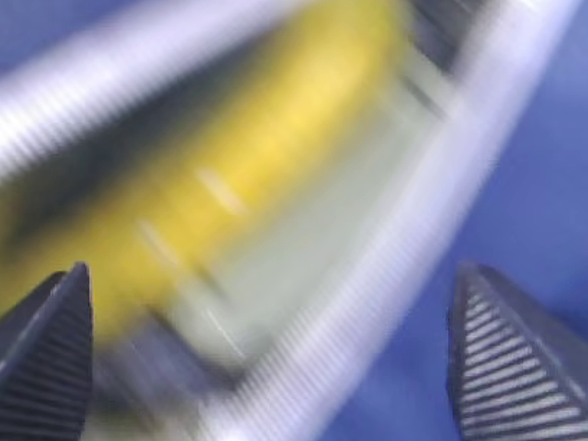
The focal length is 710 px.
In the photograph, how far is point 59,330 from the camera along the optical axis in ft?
0.336

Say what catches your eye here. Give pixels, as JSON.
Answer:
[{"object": "blurred banana", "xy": [226, 176]}]

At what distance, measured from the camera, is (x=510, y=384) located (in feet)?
0.315

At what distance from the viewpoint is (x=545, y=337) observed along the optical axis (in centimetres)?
9.5

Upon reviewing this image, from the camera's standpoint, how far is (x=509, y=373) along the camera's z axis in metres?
0.096

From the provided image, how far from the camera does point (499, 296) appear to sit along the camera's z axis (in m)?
0.105

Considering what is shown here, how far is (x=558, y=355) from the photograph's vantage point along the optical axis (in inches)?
3.58

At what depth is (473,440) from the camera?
112mm

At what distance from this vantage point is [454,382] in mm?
118
